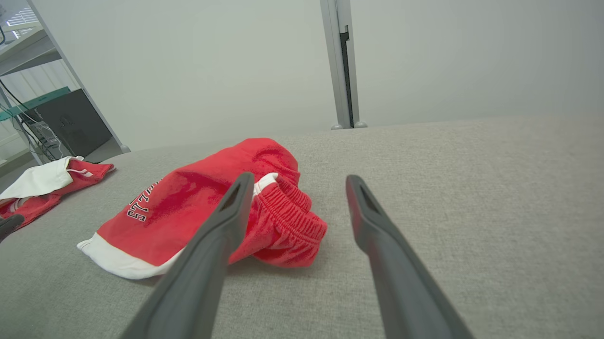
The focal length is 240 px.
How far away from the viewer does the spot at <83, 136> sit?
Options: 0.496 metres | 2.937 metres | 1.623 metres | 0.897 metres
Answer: 1.623 metres
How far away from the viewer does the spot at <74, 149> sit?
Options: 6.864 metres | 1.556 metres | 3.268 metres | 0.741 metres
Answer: 1.556 metres
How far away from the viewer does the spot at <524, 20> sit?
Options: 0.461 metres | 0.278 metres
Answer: 0.461 metres
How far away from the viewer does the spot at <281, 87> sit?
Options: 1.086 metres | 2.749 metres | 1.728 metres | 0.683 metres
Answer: 0.683 metres
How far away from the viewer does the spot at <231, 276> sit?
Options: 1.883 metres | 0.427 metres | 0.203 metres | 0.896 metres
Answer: 0.203 metres
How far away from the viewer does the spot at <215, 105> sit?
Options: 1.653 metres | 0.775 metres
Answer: 0.775 metres
